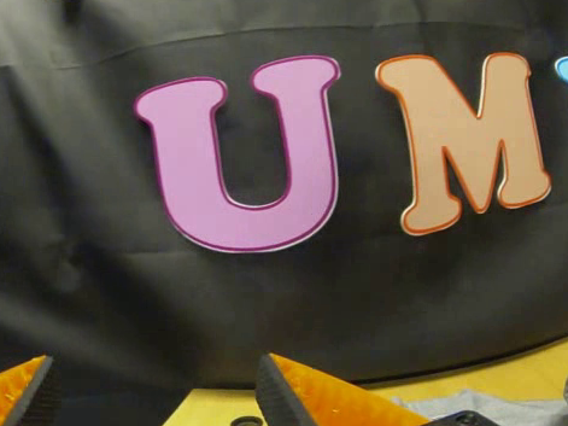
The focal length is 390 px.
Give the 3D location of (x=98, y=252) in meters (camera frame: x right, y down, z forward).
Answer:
(-0.299, 0.079, 0.576)

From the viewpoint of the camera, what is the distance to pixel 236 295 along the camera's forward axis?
23.96 inches

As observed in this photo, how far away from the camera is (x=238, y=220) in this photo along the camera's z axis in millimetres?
588

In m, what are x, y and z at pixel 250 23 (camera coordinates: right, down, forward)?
(-0.036, -0.356, 0.577)

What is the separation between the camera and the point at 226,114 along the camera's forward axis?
22.75 inches

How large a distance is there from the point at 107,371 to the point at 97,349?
0.054 metres

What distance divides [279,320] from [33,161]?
0.518 m

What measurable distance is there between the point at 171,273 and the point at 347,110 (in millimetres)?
400

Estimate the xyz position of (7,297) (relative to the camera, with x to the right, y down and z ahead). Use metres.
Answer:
(-0.452, 0.178, 0.518)

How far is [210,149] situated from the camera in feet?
1.901

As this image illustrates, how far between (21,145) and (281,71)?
1.511 ft

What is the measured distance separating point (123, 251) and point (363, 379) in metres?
0.504

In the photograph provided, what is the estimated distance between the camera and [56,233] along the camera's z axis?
1.829 feet

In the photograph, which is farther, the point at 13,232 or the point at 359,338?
the point at 359,338

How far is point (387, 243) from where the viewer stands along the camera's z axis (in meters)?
0.607

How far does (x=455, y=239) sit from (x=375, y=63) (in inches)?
13.79

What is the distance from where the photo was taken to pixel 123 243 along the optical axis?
58.0 centimetres

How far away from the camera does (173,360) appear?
0.631 m

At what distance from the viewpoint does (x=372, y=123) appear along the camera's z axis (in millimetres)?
581
